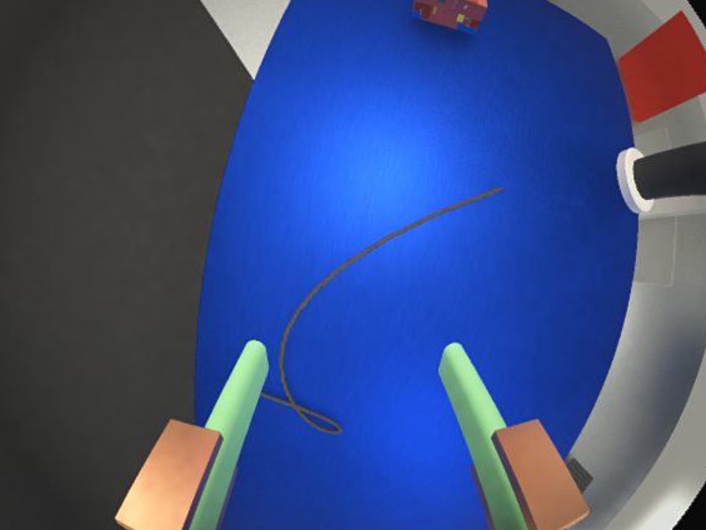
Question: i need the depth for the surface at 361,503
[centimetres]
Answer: 25.8 cm

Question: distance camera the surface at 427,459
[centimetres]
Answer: 25.1 cm

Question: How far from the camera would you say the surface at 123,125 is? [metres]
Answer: 0.314 m

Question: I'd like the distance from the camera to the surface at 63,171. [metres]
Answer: 0.219 m

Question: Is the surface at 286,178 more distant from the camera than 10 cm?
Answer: yes

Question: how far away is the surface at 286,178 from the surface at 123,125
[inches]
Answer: 15.6 in

